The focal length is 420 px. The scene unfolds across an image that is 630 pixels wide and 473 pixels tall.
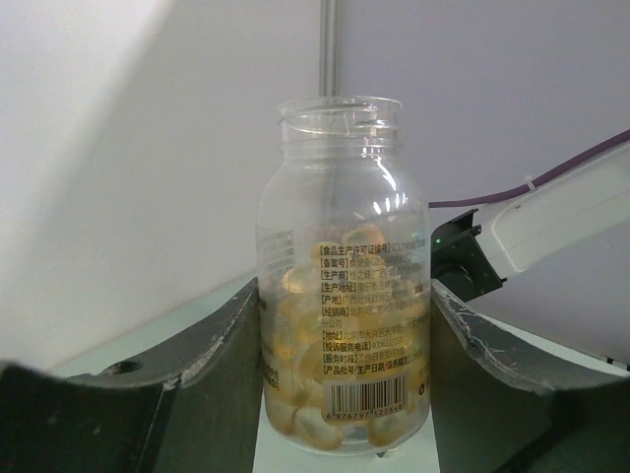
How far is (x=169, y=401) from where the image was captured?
68 millimetres

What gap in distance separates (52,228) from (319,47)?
1.950 feet

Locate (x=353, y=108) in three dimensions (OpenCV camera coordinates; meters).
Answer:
(0.010, -0.033, 0.108)

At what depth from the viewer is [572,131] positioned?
0.64m

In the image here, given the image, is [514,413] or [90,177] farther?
[90,177]

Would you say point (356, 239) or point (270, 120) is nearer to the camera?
point (356, 239)

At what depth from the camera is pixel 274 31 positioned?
77.7 cm

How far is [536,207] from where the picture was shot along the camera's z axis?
1.078ft

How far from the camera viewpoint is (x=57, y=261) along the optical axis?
61.4cm

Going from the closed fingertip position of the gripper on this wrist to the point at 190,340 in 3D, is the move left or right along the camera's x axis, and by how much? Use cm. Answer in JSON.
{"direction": "left", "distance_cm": 4.0}

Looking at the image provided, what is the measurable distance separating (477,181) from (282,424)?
74.5 cm

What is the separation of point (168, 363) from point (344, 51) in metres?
0.90

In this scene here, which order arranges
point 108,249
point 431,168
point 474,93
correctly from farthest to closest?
1. point 431,168
2. point 474,93
3. point 108,249

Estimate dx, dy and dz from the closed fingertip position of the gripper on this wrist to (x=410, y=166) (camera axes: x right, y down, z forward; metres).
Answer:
(0.186, -0.164, 0.708)

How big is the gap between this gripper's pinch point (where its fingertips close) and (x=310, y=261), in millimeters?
45

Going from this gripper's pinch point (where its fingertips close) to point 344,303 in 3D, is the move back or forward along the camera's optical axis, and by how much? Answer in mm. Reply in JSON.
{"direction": "back", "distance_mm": 44}

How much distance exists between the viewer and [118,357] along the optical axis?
2.186 feet

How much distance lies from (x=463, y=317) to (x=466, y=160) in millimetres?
733

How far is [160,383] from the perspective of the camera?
6.8 centimetres

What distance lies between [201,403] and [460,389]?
0.186 feet

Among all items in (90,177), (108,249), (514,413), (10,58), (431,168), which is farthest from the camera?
(431,168)

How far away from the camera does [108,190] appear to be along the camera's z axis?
638 millimetres

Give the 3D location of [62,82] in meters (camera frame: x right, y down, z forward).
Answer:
(-0.312, -0.192, 0.556)

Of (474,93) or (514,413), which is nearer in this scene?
(514,413)

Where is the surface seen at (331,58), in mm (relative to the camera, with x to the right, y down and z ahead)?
(37, -376, 896)

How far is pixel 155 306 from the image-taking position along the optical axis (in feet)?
2.48

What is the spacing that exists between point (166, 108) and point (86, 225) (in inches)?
8.15
